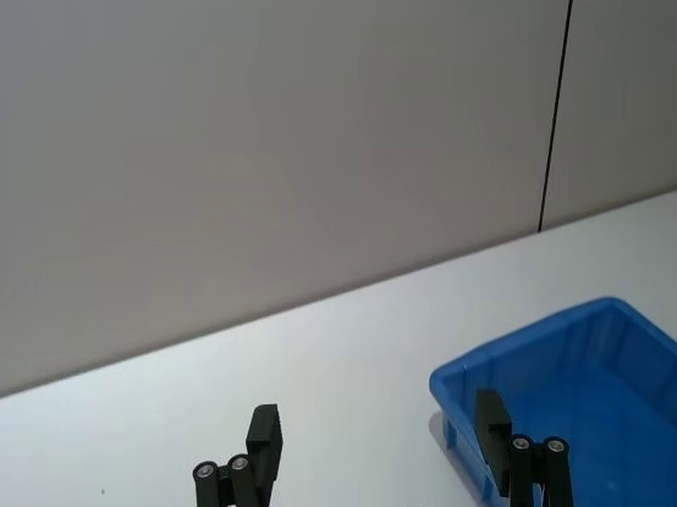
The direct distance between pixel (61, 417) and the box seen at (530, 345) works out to 388 mm.
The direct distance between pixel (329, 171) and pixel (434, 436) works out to 240 mm.
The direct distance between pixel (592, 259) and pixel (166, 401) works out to 452 mm.
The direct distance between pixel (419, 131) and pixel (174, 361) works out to 311 mm.
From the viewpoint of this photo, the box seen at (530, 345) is 349 mm away.
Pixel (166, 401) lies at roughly 419 mm from the camera.
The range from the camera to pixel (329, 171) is 431 mm.
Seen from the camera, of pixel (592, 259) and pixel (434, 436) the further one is pixel (592, 259).
